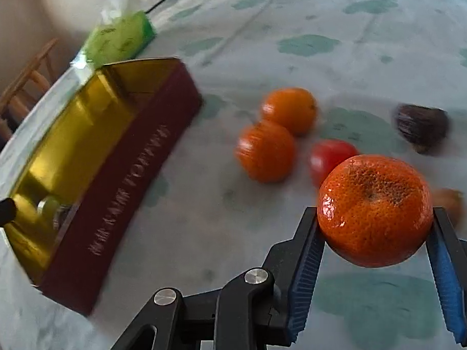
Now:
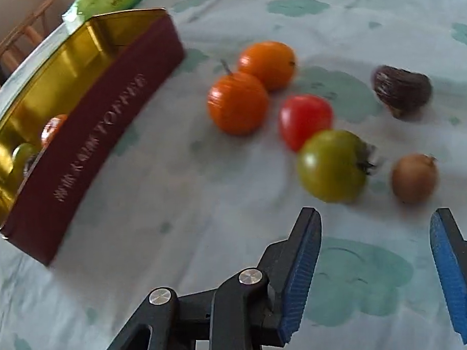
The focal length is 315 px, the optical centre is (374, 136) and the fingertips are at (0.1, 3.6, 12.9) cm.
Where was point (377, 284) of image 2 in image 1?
[418, 311]
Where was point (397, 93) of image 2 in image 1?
[419, 131]
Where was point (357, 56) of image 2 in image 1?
[373, 94]
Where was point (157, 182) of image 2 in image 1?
[194, 231]
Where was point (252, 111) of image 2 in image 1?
[283, 159]
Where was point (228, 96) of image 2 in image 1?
[259, 147]
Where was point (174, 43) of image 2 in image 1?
[192, 91]
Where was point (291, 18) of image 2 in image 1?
[303, 58]
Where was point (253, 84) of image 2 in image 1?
[281, 133]
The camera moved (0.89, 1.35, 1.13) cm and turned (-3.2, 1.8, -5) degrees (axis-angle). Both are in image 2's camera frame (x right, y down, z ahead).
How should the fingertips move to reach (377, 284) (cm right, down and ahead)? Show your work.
Match in image 1: (418, 311)
Lens distortion: too large to triangulate
Estimated depth ~ 13.4 cm
Right of the camera ~ 0.2 cm
Down from the camera ~ 6.9 cm
From the fingertips = (right, down, depth) - fingertips = (0.2, 6.9, 13.4) - (0.1, 3.6, 12.9) = (0.1, 3.3, 0.5) cm
Would the fingertips close on that exact spot? no
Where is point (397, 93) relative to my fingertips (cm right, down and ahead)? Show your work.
Match in image 1: (419, 131)
Lens distortion: small
With the camera's turn undone = (419, 131) rotated by (3.2, -1.8, 5) degrees = (410, 117)
Disparity in y = 117 - 93 = 24 px
Pixels from centre = 117 - 136 = -19 px
Depth = (focal length * move down - pixels from centre * move ahead) / disparity = (315 * 1.35 - (-19) * 1.13) / 24 = (425.25 - (-21.47)) / 24 = 446.72 / 24 = 18.6 cm
Right of the camera = (x - centre x) * depth / focal length = (397 - 374) * 18.6 / 315 = 1.4 cm
Down from the camera = (y - centre y) * depth / focal length = (93 - 136) * 18.6 / 315 = -2.5 cm
From the fingertips = (right, down, depth) - fingertips = (1.4, -2.5, 18.6) - (0.1, 3.6, 12.9) = (1.3, -6.1, 5.7) cm
Would the fingertips close on that exact spot? no
